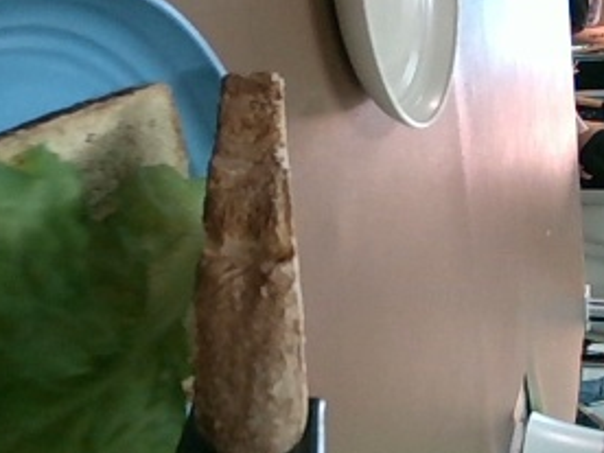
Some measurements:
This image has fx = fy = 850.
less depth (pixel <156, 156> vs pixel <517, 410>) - pixel <156, 156>
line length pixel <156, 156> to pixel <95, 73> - 3.3 centimetres
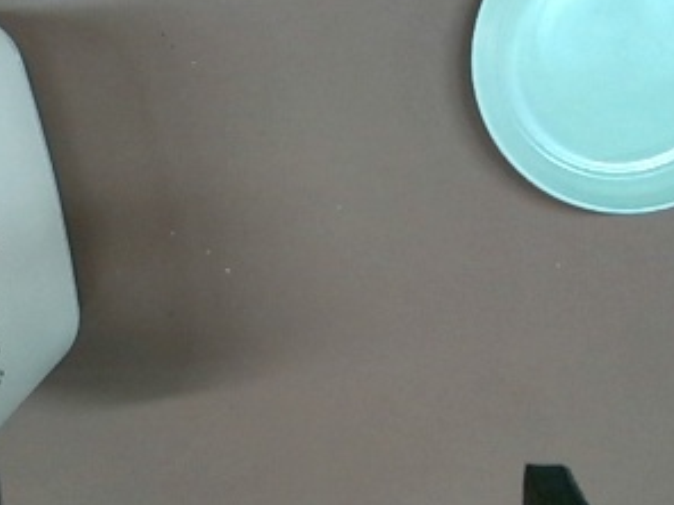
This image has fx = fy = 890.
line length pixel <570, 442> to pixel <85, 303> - 35.1 centimetres
